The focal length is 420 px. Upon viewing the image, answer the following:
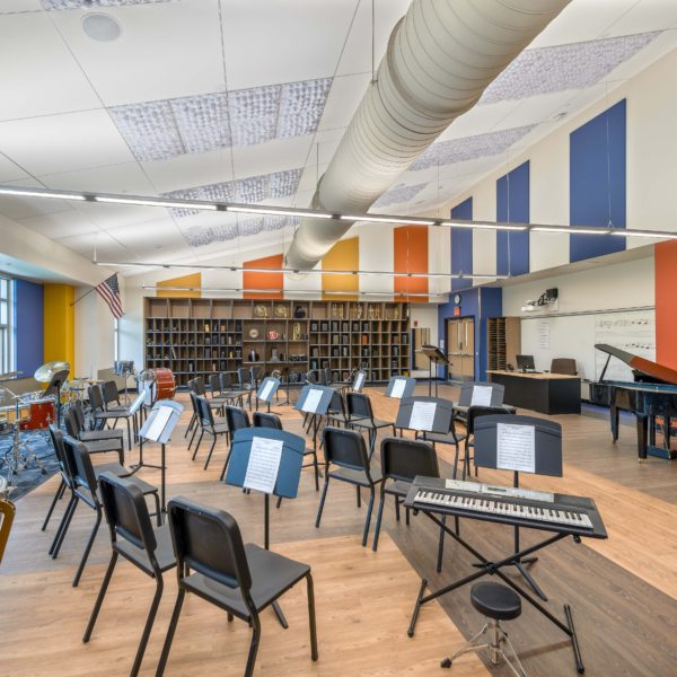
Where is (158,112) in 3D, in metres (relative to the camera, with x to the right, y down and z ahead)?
(-1.62, -2.04, 3.76)

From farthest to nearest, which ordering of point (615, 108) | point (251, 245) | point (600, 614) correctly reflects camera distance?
1. point (251, 245)
2. point (615, 108)
3. point (600, 614)

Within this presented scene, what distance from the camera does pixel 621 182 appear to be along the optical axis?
7152 mm

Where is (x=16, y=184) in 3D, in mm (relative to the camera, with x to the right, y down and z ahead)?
(-3676, -1757, 4770)

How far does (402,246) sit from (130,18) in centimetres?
1105

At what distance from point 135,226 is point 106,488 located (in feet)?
20.3

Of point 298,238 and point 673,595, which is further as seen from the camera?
point 298,238

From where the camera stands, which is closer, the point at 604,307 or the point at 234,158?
the point at 234,158

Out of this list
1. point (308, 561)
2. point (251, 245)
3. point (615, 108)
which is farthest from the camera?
point (251, 245)

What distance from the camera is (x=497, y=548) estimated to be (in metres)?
2.94

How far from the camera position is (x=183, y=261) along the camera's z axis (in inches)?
446

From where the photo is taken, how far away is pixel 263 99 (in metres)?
3.96

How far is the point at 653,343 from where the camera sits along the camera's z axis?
7.35m

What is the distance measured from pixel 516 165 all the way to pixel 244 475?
10.0m

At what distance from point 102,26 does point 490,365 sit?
10.7m

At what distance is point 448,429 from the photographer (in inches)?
146

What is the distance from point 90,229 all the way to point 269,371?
21.3 feet

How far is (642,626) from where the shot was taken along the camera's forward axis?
2166 millimetres

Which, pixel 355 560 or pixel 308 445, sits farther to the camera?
pixel 308 445

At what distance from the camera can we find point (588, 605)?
2346mm

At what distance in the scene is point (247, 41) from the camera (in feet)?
10.2

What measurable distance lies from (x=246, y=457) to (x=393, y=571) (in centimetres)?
127

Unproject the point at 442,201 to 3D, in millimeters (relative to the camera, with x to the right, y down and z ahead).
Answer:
(3152, -4140, 12625)
